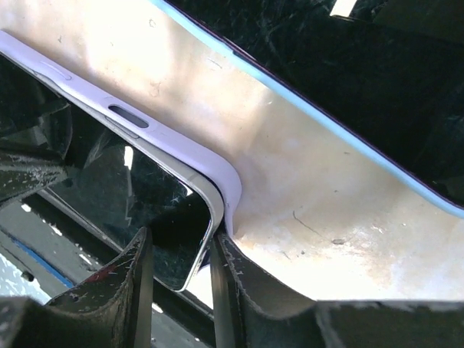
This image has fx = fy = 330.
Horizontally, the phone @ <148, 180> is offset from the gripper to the left.
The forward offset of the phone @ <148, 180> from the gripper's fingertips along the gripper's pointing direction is 0.007 metres.
